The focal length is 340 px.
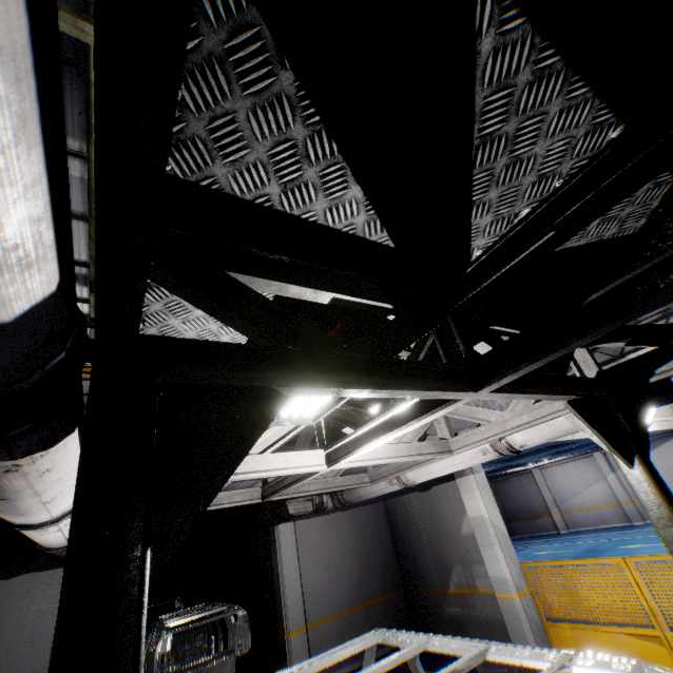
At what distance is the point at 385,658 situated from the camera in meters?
2.78

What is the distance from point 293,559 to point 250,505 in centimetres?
168

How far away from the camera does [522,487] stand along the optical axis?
23.1 metres

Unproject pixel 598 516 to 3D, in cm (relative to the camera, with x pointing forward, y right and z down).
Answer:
(1941, 1506, 1035)

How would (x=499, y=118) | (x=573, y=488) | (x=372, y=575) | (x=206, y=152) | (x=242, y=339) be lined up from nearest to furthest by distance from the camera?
(x=206, y=152), (x=499, y=118), (x=242, y=339), (x=372, y=575), (x=573, y=488)

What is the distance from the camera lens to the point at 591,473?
784 inches

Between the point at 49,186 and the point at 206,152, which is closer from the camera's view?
the point at 49,186

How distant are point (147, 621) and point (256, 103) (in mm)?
17191

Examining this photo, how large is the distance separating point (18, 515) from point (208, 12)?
8.31ft

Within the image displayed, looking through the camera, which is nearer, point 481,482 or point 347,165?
point 347,165

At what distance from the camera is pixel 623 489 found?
18456 mm

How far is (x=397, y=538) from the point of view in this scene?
32.3 feet

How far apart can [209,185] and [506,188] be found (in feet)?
4.95

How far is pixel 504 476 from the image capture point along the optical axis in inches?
949

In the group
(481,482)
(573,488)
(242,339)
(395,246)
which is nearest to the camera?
(395,246)

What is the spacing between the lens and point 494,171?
1698mm

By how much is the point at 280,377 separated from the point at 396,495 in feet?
32.5

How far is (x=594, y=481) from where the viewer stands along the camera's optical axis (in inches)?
778

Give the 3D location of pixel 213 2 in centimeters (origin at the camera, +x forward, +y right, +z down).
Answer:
(99, -36, -98)

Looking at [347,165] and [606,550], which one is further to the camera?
[606,550]

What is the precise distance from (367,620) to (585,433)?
829cm

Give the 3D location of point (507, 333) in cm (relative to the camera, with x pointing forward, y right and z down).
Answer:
(296, 150, -2)

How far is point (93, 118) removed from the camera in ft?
17.5
